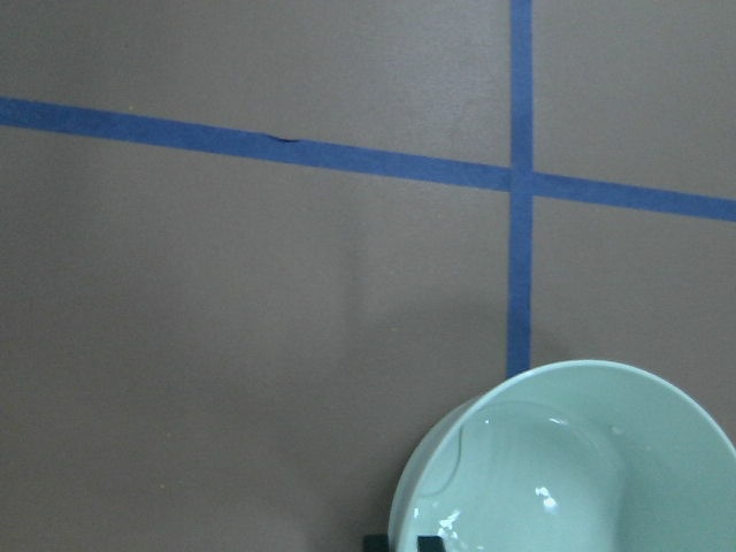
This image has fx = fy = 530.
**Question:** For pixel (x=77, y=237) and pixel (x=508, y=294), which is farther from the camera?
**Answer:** Pixel (x=508, y=294).

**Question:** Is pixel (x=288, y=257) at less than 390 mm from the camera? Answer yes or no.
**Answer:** Yes.

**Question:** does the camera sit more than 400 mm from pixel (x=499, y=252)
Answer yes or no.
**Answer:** No.

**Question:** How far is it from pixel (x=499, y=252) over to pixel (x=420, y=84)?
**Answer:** 78 mm.

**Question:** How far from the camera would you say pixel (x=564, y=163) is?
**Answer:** 234 mm.

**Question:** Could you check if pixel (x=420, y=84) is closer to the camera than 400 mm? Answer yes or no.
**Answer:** Yes.

